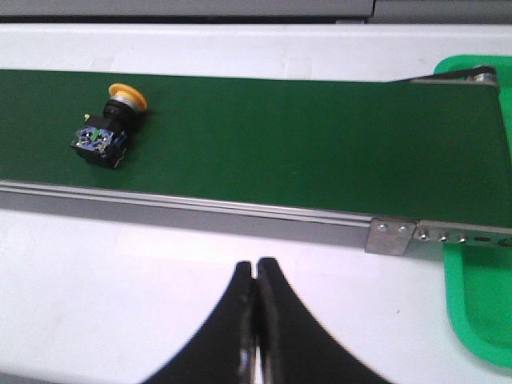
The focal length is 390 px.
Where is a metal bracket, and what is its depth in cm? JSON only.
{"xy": [390, 235], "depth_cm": 33.0}
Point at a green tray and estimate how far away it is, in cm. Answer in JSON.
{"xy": [478, 272], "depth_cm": 34.4}
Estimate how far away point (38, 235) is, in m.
0.417
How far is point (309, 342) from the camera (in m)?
0.072
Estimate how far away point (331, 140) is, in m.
0.355
